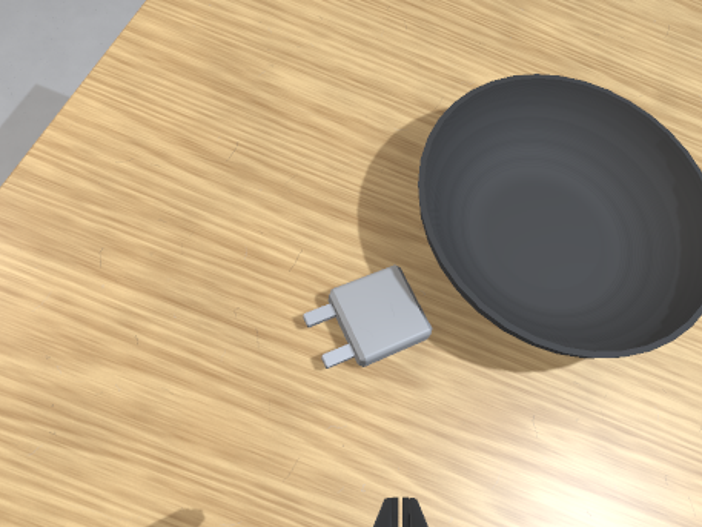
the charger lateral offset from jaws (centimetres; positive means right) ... -1.3
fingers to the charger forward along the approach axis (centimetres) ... 12.3
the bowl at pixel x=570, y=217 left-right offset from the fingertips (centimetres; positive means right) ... 9.7
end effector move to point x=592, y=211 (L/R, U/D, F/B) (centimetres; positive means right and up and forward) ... 11.1, 7.1, 19.2
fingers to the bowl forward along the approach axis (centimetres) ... 18.7
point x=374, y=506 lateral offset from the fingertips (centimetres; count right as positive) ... -1.2
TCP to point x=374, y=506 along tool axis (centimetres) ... 8.9
